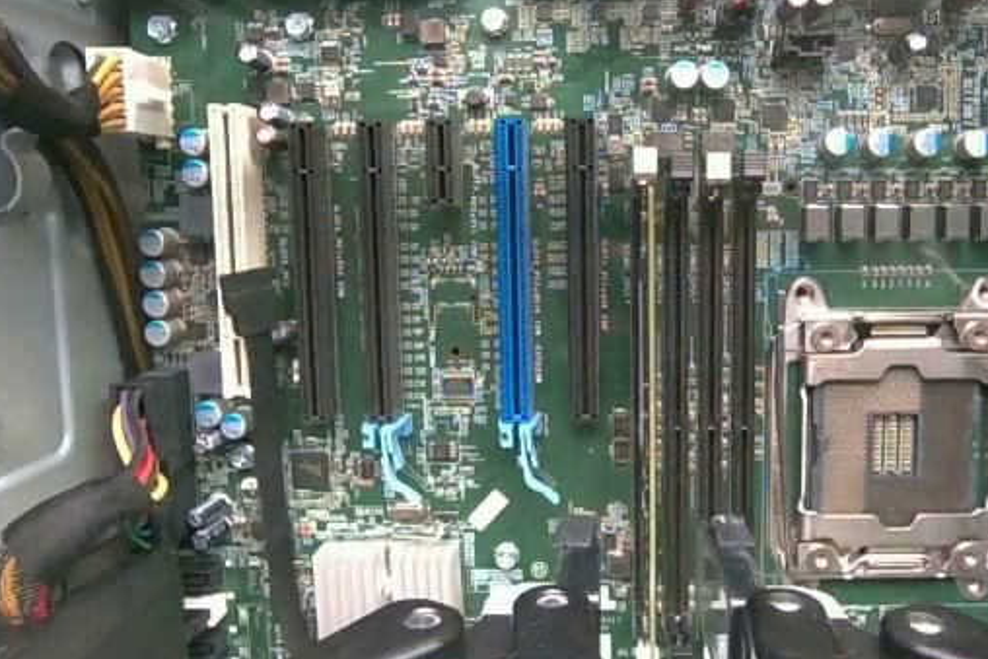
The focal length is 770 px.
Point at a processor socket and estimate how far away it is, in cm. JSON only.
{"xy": [891, 411], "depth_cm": 23.5}
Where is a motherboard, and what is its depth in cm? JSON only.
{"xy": [613, 148], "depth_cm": 23.0}
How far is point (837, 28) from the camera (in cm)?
22.8
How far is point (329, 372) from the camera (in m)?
0.236
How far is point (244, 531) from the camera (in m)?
0.245
